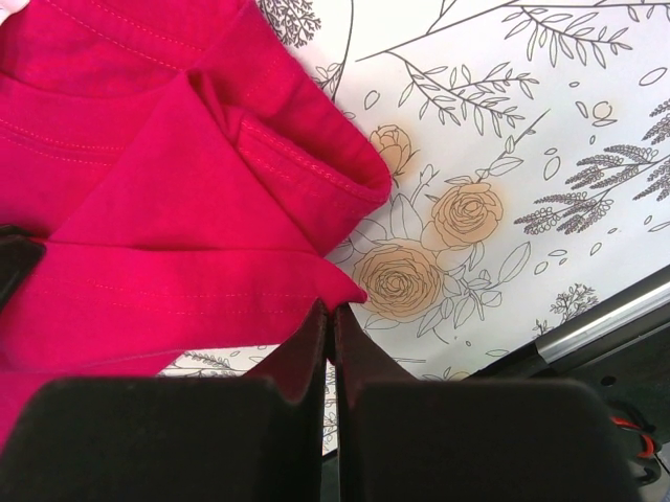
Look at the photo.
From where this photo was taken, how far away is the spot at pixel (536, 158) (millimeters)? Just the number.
148
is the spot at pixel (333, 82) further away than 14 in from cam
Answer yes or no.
No
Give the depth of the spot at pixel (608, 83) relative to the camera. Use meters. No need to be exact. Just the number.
0.13
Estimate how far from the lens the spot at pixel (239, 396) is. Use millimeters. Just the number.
33
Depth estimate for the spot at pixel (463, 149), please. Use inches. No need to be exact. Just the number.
6
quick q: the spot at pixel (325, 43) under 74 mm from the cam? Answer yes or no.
No
